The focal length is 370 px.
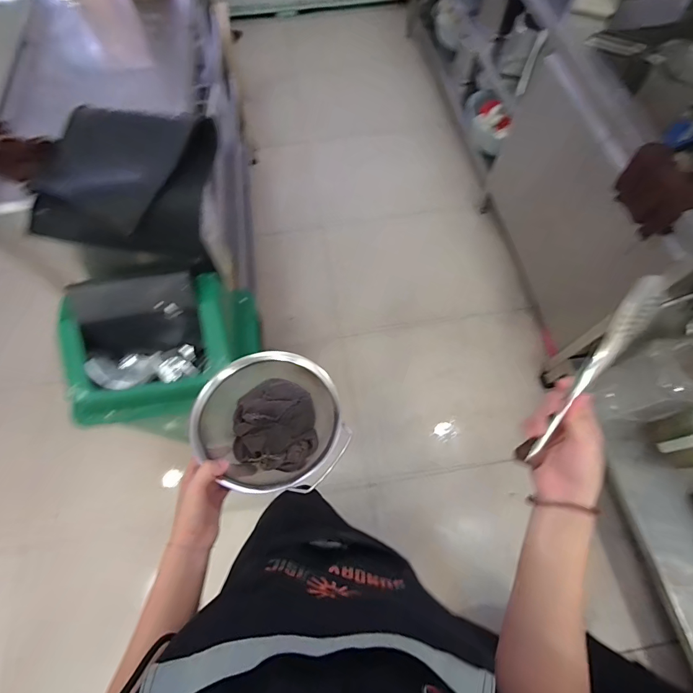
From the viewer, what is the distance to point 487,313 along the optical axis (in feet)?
5.866

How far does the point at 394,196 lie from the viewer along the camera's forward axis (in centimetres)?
176.1

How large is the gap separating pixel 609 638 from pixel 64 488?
77.22 inches

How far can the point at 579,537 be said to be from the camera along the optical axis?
1.209ft

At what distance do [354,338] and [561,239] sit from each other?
0.937 metres

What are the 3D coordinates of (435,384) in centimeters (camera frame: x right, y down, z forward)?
(36.0, 15.2, 151.4)

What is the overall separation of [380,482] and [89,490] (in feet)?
3.448

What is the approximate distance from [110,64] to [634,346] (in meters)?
1.828

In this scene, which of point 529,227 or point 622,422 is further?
point 529,227

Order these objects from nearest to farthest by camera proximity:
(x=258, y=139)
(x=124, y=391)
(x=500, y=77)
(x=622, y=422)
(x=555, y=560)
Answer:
(x=555, y=560), (x=124, y=391), (x=622, y=422), (x=500, y=77), (x=258, y=139)

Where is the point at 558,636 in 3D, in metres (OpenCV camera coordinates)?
(0.199, 0.272, 0.351)

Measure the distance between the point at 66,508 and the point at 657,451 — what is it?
1.992 meters

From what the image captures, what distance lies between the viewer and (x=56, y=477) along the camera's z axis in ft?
4.402

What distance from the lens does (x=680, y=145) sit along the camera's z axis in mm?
1239

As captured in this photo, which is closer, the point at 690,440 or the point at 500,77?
the point at 690,440

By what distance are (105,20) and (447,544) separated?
192.6cm

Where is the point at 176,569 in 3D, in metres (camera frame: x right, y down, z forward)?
(-0.188, 0.247, 0.416)

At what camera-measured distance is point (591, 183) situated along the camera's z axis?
4.545ft

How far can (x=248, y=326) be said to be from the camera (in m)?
0.960

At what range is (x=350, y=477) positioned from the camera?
1396 millimetres

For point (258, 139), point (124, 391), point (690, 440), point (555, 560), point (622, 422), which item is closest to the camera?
point (555, 560)

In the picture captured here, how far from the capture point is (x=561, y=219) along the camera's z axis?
4.920 ft

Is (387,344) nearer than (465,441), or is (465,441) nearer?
(465,441)
